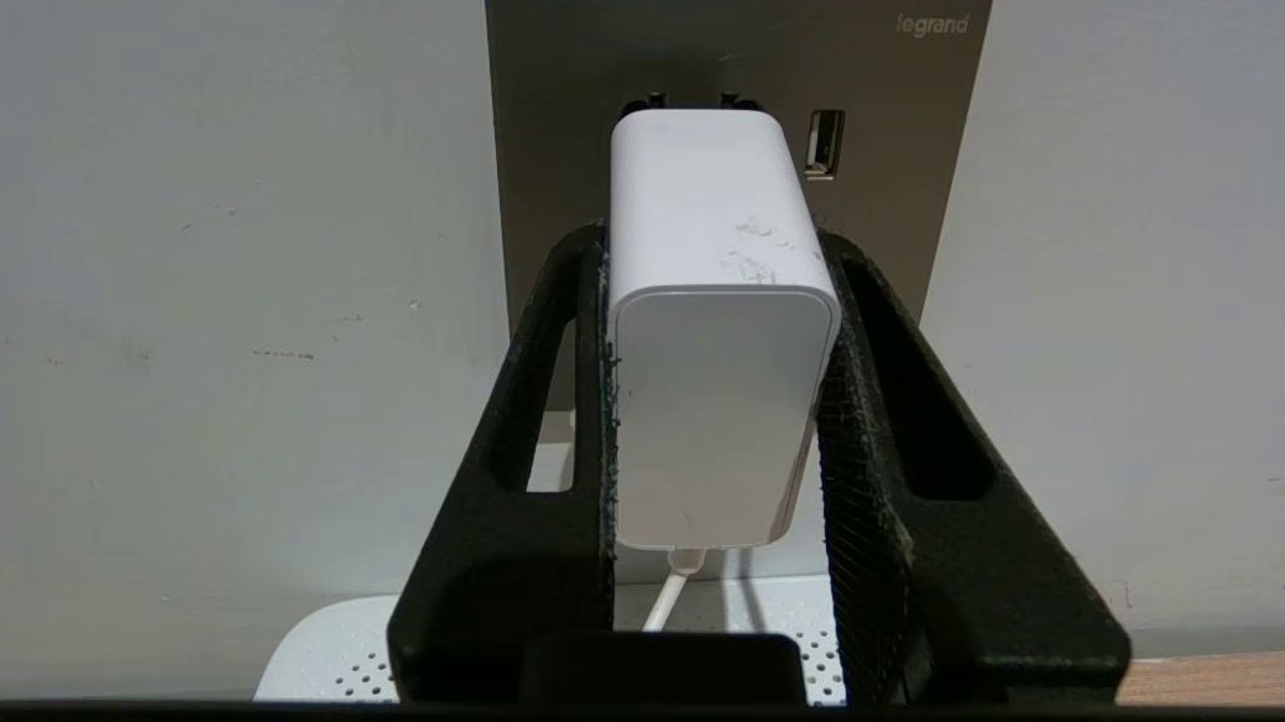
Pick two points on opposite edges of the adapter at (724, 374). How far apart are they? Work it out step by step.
Actual size ≈ 7.8 cm
Edge pixels: (720, 108), (728, 549)
Size in pixels = sqrt((728 - 720)^2 + (549 - 108)^2) = 441 px
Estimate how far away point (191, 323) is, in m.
0.173
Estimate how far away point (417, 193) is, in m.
0.162
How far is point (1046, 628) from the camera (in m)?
0.072
